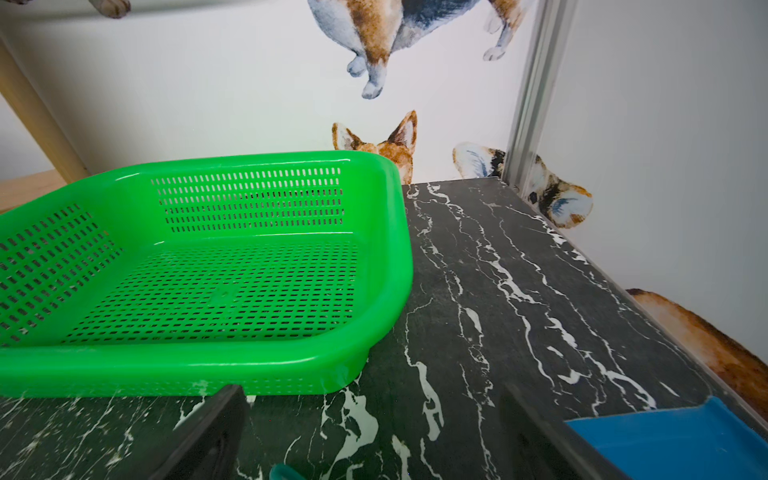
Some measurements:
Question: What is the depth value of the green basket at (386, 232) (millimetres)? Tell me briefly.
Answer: 230 millimeters or so.

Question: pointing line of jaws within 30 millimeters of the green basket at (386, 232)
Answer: Yes.

